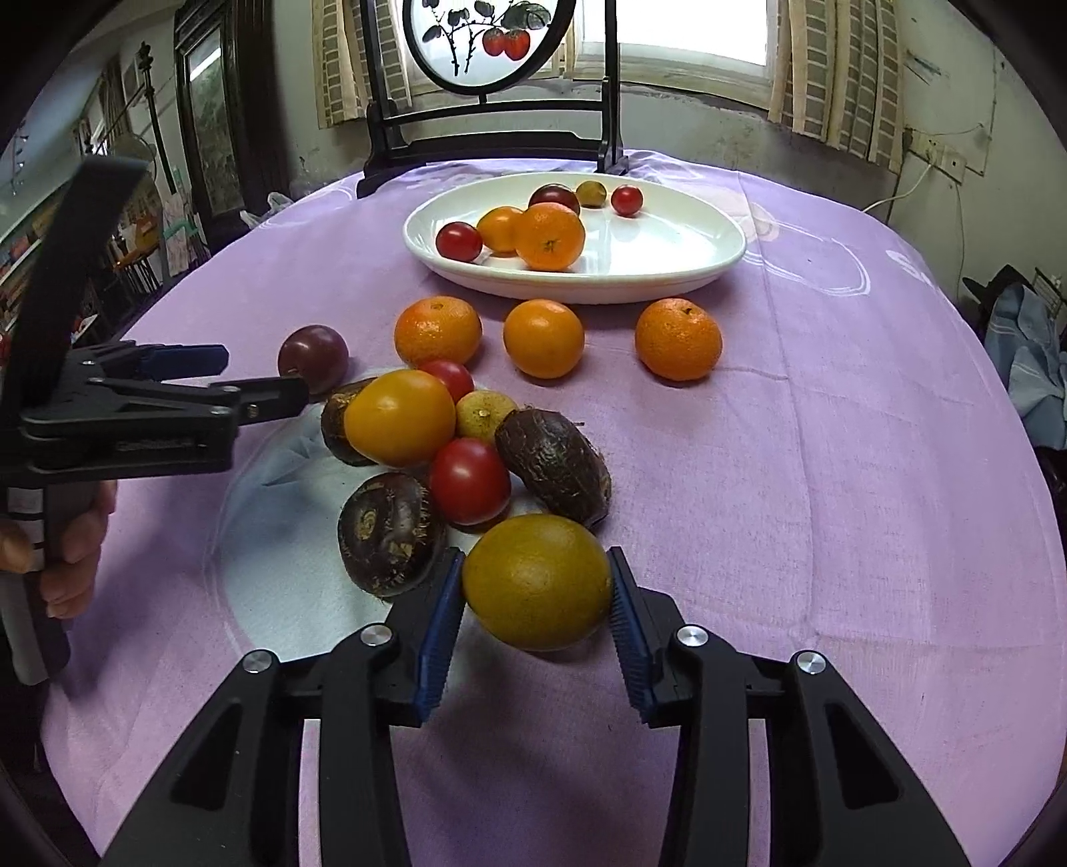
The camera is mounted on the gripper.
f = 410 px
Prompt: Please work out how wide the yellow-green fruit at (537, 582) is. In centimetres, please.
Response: 3.7 cm

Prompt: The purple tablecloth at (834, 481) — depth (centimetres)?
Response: 14.8 cm

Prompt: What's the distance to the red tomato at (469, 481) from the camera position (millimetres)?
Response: 133 mm

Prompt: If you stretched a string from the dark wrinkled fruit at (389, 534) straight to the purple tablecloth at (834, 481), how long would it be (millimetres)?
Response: 181 mm

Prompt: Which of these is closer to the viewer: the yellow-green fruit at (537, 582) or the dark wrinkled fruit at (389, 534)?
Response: the yellow-green fruit

